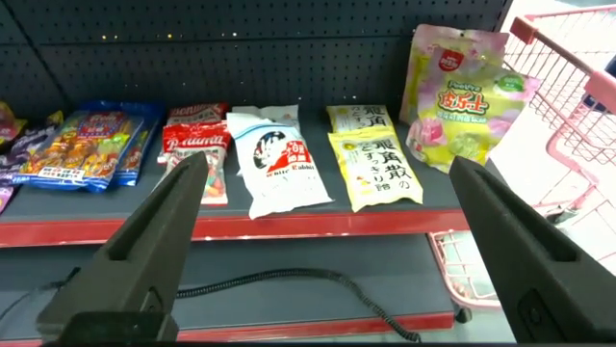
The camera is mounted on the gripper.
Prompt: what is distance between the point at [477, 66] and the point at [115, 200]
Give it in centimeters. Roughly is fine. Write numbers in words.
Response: Sixty-three centimetres.

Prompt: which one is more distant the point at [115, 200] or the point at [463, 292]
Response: The point at [463, 292].

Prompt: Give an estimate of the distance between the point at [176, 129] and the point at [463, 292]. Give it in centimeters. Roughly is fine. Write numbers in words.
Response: Seventy-nine centimetres.

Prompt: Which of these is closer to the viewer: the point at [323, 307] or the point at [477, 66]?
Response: The point at [477, 66].

